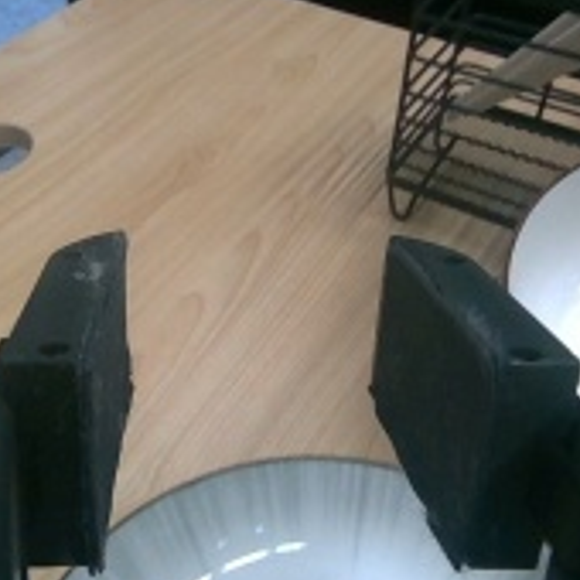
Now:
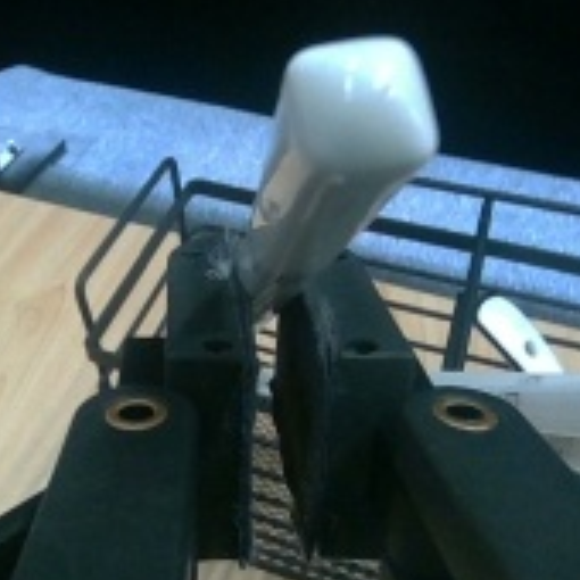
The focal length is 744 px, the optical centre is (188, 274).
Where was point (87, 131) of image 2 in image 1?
hidden
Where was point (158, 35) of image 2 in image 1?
out of view
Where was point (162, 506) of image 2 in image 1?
on the gripper
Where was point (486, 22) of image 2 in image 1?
out of view
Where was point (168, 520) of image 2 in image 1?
on the gripper
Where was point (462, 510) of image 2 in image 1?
on the gripper
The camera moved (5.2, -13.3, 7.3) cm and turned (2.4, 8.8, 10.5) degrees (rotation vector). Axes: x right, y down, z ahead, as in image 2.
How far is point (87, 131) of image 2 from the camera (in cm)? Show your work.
Match in image 1: hidden, so can't triangulate
Depth ≈ 163.1 cm
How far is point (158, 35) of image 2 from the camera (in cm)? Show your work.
Match in image 1: out of view, so can't triangulate
Depth ≈ 130.5 cm
